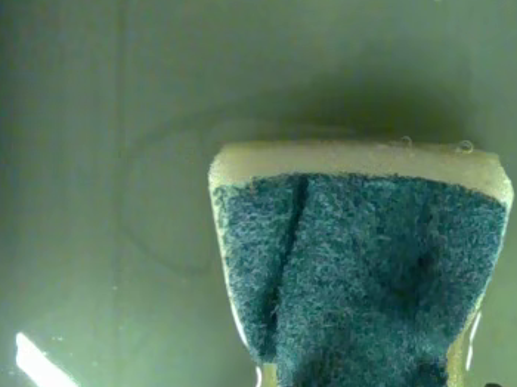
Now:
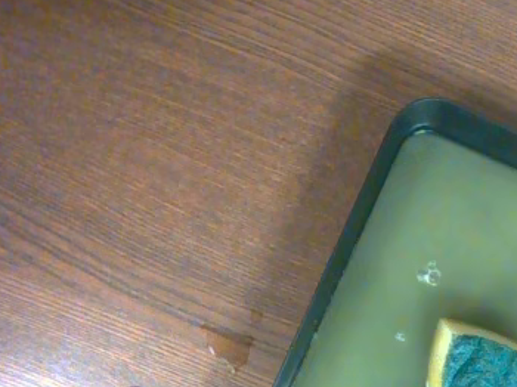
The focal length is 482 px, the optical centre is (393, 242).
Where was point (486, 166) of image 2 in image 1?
out of view
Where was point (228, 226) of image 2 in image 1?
out of view
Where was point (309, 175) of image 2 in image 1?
out of view
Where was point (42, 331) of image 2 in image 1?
out of view
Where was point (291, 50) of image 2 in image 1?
out of view
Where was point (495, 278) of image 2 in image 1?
out of view
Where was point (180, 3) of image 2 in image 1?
out of view
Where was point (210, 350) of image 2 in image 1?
out of view
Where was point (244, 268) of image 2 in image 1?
out of view
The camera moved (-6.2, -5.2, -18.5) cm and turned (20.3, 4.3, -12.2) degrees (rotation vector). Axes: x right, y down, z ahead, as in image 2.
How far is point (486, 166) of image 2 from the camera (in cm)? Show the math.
Match in image 1: out of view, so can't triangulate
Depth by eye ≈ 29.4 cm
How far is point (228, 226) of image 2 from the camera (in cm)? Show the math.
Match in image 1: out of view, so can't triangulate
Depth by eye ≈ 28.8 cm
